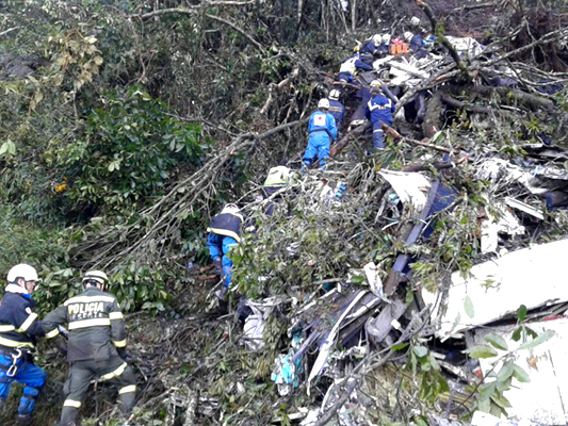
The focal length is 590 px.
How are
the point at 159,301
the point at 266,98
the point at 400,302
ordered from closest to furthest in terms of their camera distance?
the point at 400,302 → the point at 159,301 → the point at 266,98

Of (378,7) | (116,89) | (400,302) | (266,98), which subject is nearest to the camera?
(400,302)

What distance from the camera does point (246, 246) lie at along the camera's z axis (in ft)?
16.4

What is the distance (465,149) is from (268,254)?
7.35 feet

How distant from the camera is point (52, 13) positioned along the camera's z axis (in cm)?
761

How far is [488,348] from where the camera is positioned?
2.59m

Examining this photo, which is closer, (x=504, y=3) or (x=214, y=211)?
(x=214, y=211)

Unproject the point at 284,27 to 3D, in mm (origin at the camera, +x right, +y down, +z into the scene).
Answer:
(-1, -3066, 9720)

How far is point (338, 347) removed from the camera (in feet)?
14.2

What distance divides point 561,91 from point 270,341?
179 inches

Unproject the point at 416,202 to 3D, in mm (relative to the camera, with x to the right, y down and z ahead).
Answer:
(1045, -80, 4683)

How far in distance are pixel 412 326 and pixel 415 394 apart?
44cm

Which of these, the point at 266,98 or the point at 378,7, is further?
the point at 378,7

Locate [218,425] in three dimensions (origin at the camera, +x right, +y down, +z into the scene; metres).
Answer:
(-0.49, 1.60, 4.43)

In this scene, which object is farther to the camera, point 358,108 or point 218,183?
point 358,108

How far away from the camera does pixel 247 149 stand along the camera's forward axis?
7.11 meters

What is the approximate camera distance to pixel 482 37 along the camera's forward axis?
923 cm

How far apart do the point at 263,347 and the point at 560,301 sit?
2.21 m

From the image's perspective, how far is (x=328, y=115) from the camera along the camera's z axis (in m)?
7.57

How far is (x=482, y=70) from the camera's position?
24.5ft

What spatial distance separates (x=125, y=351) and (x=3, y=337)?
98 cm

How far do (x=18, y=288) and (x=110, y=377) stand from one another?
108cm

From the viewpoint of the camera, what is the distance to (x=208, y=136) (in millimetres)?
7103
